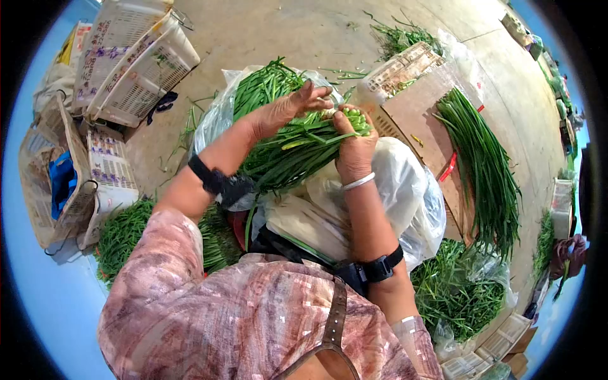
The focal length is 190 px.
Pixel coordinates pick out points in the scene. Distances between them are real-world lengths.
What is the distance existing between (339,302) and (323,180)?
0.780ft

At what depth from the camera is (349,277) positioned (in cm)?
27.4

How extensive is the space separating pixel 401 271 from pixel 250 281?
0.723 ft

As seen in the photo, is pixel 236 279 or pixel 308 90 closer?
pixel 236 279

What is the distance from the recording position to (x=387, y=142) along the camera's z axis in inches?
12.95

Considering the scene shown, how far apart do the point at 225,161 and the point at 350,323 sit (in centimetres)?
27.6

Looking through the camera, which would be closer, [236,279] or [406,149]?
[236,279]

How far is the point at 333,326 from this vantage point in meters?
0.165

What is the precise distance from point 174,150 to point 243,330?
977 millimetres

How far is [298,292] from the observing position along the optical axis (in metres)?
0.199

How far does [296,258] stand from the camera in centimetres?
33.4

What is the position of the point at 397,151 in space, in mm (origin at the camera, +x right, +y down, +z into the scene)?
(178, -73, 314)

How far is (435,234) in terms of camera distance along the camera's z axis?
322 mm

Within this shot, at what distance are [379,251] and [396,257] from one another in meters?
0.031

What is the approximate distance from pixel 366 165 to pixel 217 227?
596 millimetres

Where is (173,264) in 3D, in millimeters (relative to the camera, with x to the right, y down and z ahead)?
(-128, 74, 159)

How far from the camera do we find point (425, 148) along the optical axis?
0.396m

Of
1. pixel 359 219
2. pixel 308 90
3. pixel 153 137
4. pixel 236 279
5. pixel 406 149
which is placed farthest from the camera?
pixel 153 137

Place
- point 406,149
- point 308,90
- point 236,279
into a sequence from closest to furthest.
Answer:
point 236,279
point 308,90
point 406,149

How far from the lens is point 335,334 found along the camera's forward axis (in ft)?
0.508

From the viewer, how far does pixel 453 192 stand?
1.270 ft

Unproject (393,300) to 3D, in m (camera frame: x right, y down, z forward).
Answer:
(0.138, 0.158, 0.227)

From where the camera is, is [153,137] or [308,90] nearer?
[308,90]
